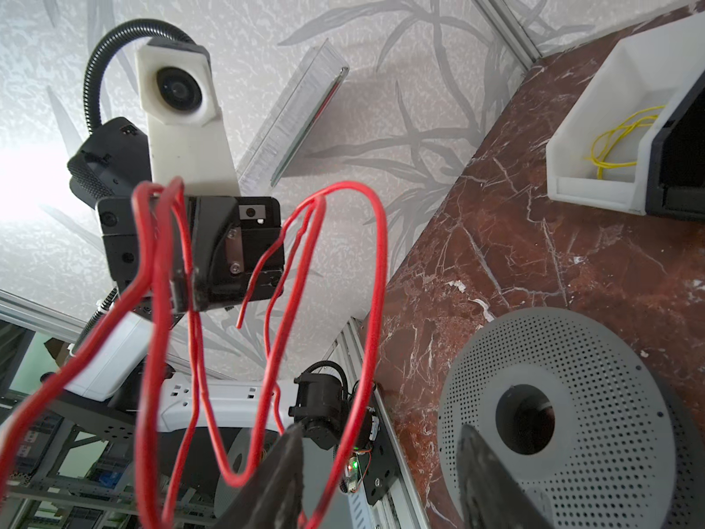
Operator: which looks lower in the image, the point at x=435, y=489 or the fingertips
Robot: The point at x=435, y=489 is lower in the image.
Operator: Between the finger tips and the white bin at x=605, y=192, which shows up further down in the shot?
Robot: In the shot, the finger tips appear further down.
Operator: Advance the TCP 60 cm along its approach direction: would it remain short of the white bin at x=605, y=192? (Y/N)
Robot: N.
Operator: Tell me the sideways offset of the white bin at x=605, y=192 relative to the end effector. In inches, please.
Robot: Measured left/right from the fingertips, the white bin at x=605, y=192 sits 10 in to the right.
